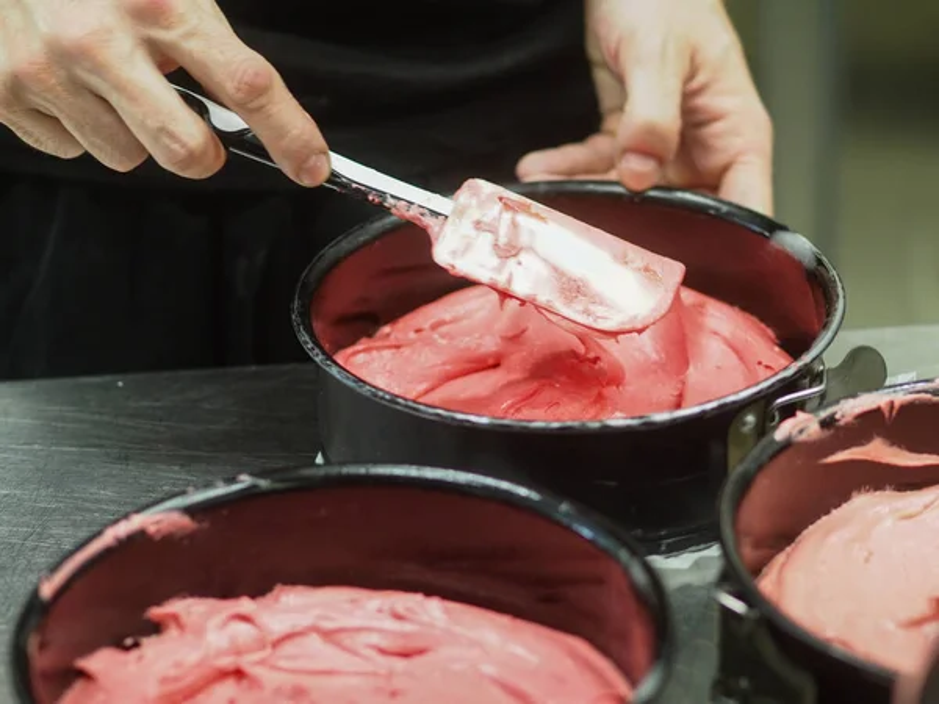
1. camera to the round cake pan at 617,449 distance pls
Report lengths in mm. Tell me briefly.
Roughly 692 mm.
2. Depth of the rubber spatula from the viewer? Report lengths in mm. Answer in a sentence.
It's about 772 mm away.
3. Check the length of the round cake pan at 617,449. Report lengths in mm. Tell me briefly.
Roughly 211 mm at its longest.
